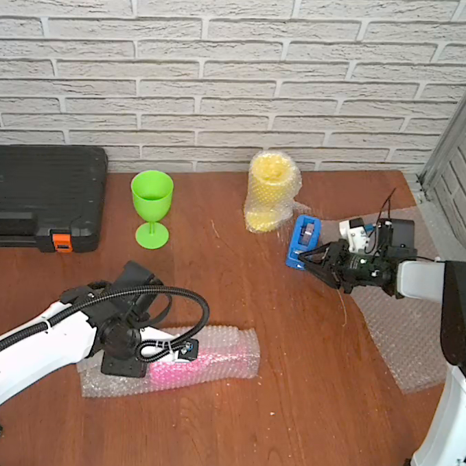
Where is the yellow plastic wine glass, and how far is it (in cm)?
(271, 173), 105.3 cm
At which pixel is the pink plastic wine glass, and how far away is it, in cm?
(208, 364), 82.8 cm
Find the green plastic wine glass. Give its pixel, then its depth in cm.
(152, 191), 103.3 cm
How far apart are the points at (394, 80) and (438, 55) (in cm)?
9.0
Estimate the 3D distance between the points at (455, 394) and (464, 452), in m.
0.081
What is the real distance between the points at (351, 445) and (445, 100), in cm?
76.4
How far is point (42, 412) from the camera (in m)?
0.871
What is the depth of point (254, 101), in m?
1.112
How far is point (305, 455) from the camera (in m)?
0.827
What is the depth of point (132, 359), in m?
0.759
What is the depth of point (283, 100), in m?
1.109
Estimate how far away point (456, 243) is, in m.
1.113
